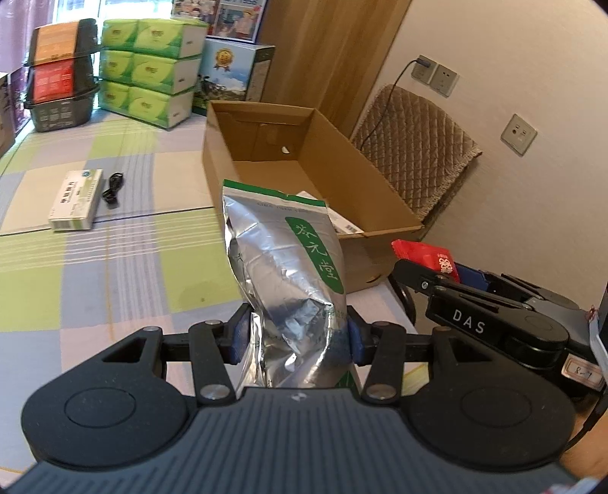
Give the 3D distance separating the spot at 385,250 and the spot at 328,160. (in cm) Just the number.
24.2
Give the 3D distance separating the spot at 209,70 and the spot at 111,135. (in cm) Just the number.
27.2
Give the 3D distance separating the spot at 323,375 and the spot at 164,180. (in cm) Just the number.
45.3
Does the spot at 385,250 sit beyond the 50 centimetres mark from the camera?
Nope
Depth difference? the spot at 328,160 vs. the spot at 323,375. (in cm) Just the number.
39.7
